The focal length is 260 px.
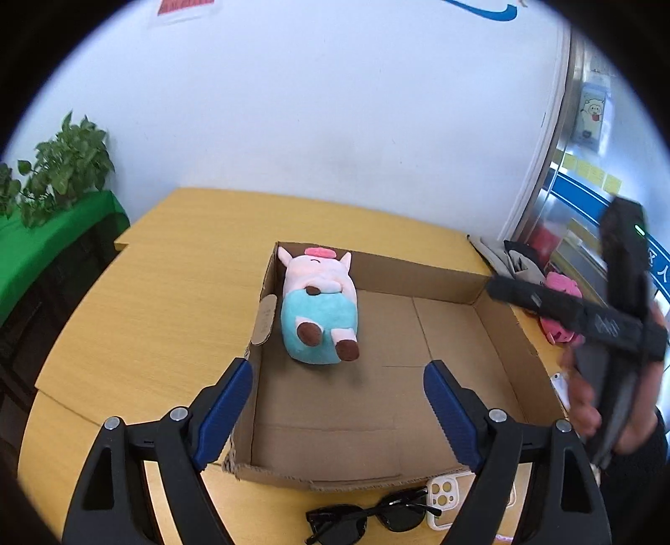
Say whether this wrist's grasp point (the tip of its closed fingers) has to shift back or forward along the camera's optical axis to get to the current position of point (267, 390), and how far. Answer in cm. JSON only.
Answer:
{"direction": "forward", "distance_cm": 14.6}

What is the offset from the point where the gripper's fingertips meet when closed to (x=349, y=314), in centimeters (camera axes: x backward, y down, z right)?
(-15.5, -0.8, 1.5)

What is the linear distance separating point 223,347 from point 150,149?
0.853 metres

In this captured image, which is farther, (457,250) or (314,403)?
(457,250)

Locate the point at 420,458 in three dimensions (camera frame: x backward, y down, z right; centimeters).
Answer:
(-24.0, 19.3, 9.7)

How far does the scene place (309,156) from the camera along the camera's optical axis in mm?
764

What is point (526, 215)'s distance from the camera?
2.895ft

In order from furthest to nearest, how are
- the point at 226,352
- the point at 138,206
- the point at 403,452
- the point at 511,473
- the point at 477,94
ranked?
the point at 138,206
the point at 477,94
the point at 226,352
the point at 403,452
the point at 511,473

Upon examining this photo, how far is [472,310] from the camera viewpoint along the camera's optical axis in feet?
1.609

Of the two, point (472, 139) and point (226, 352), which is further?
point (472, 139)

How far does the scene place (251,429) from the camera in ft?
0.759

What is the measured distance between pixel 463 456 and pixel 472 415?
0.015 m

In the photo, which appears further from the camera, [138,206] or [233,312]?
[138,206]

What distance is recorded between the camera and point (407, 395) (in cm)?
30.7

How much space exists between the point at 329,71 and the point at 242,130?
0.339 m

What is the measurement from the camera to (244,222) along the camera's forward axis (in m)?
0.584

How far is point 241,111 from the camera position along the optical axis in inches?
24.95

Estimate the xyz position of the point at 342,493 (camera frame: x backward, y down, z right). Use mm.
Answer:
(-202, 206, 6)

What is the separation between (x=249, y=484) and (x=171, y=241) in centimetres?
48.4

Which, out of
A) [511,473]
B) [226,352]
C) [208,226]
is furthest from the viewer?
[208,226]

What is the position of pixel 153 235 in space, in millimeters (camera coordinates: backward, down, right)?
(-466, -124, -413)

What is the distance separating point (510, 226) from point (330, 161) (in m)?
0.847

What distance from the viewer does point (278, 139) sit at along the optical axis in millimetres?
715

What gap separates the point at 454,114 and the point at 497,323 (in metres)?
0.730

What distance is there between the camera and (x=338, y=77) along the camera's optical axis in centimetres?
59.4

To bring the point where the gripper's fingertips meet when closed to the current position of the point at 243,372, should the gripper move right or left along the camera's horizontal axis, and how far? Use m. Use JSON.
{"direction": "left", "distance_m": 0.040}

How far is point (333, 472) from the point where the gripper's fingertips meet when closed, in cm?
17.5
